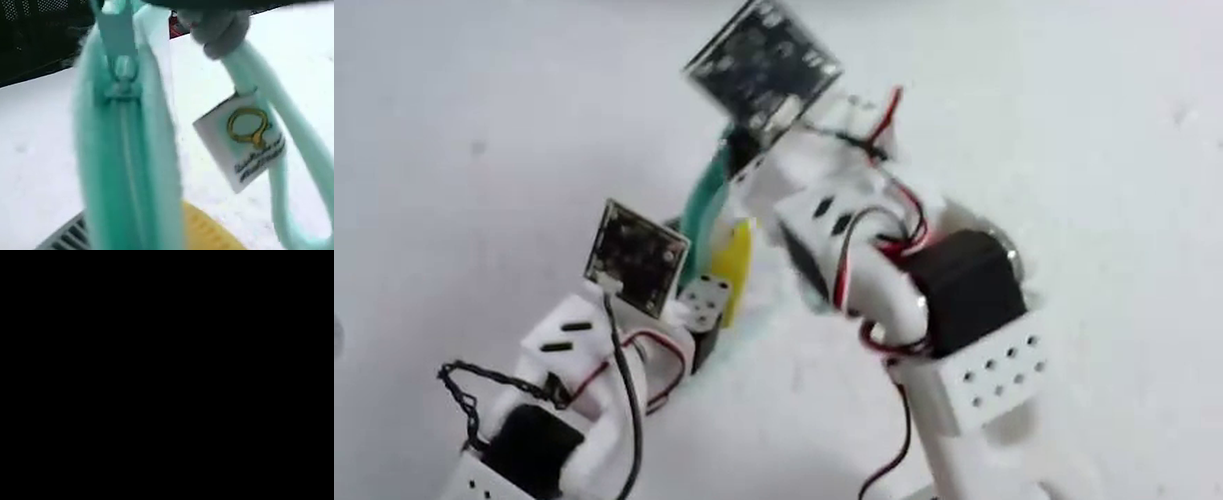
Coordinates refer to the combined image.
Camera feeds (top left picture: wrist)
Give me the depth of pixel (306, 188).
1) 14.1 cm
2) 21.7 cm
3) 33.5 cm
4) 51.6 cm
3
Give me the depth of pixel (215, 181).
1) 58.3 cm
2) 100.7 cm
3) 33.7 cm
3
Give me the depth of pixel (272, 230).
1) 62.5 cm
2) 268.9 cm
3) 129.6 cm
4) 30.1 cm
4
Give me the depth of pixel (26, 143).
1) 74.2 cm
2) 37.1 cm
2
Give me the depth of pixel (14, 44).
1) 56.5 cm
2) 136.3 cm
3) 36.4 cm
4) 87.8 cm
1
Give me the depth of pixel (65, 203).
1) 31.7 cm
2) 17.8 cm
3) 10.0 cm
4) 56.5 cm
1
